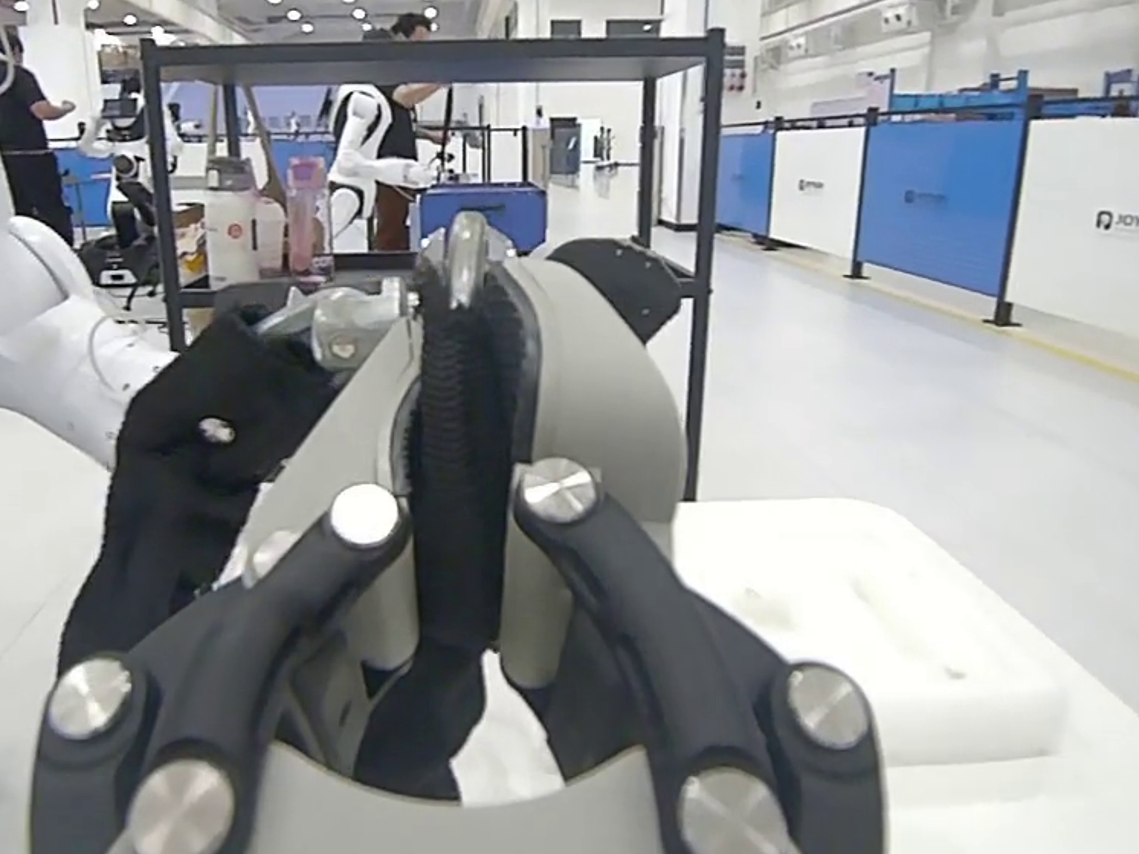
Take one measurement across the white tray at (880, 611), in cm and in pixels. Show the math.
Real size ≈ 26.7 cm
Opposite edges: (745, 502), (1029, 757)
Apparent size = sqrt((1029 - 745)^2 + (757 - 502)^2) = 382 px
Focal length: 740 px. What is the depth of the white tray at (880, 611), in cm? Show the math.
Depth = focal length * real size / apparent size = 740 * 26.7 / 382 = 51.7 cm
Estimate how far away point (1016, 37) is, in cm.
594.6
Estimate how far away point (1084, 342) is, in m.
3.37
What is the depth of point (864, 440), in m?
2.39
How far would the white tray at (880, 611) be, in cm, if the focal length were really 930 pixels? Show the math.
Depth = focal length * real size / apparent size = 930 * 26.7 / 382 = 65.0 cm
